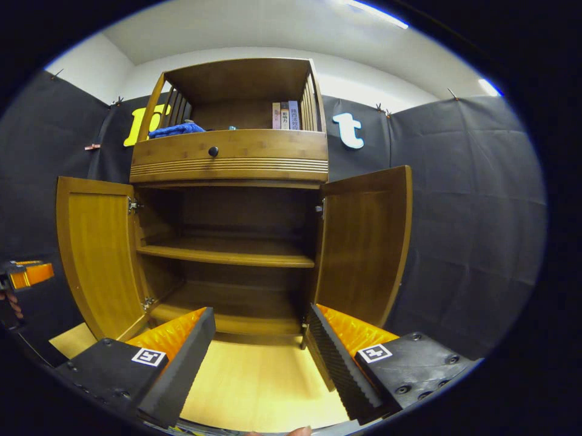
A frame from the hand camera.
depth check: point (259, 232) beyond point (349, 293)? (Y/N) Answer: Y
At what distance from the camera does point (294, 247) appear? Use centimetres. Roughly is fine. Leave out the unit. Answer: 70
Can you tell how far point (131, 134) is from the camera? Use centimetres. Roughly is fine. Leave out the unit. Answer: 74
I want to know how far point (349, 293) is from point (284, 169). Use centimetres. Roughly is fine. Leave out the unit. Answer: 35
Point (405, 122) to point (294, 247), how far? Use centimetres. Roughly is fine. Leave out the unit. Answer: 123
